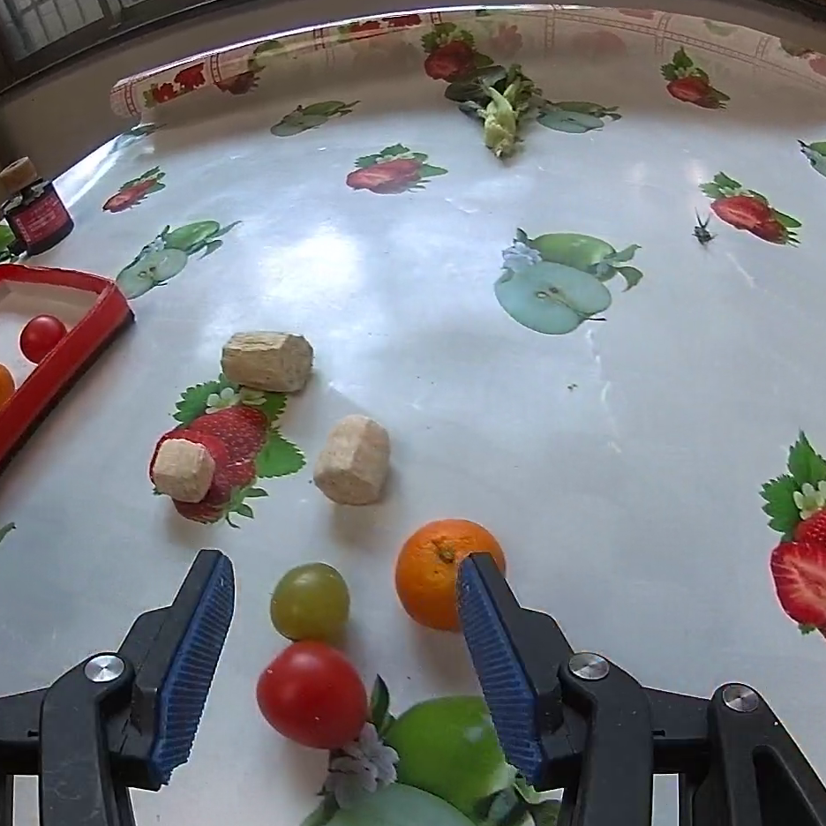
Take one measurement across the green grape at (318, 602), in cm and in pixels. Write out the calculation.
True size ≈ 2.5 cm
Endpoints: (271, 598), (349, 605)
Size in pixels = √((349 - 271)² + (605 - 598)²) = 78 px
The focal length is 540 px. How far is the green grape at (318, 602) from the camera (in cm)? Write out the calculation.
Depth = focal length × true size / size in pixels = 540 × 2.5 / 78 = 17.3 cm
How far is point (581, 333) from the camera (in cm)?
23.6
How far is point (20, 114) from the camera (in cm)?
155.4
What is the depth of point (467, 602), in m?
0.11
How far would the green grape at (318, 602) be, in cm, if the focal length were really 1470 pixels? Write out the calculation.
Depth = focal length × true size / size in pixels = 1470 × 2.5 / 78 = 47.1 cm
